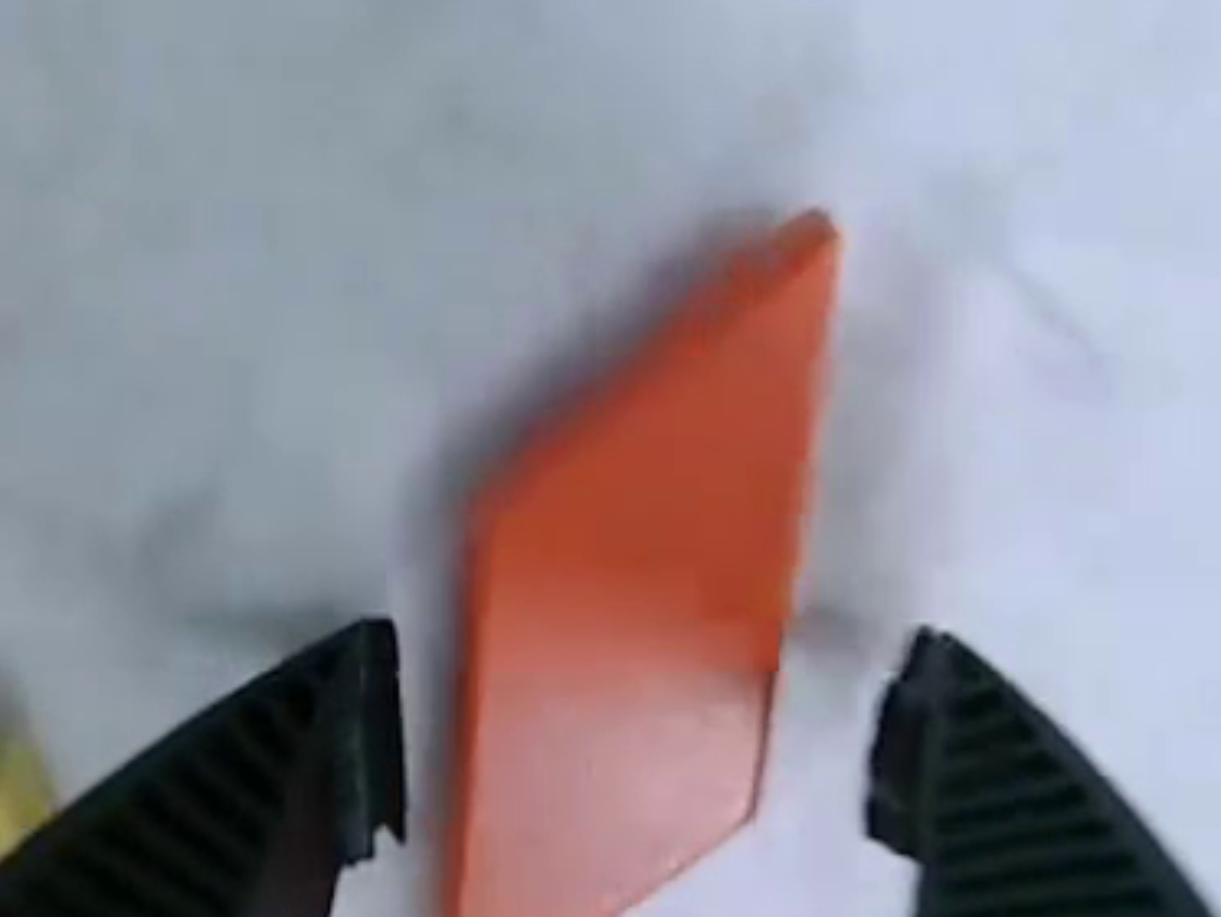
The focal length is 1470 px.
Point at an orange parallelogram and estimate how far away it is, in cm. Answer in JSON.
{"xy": [633, 627], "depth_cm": 11.6}
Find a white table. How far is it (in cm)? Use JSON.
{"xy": [1029, 4], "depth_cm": 10.8}
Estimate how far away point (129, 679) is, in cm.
12.4
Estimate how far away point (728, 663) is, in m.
0.119
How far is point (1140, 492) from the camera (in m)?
0.120
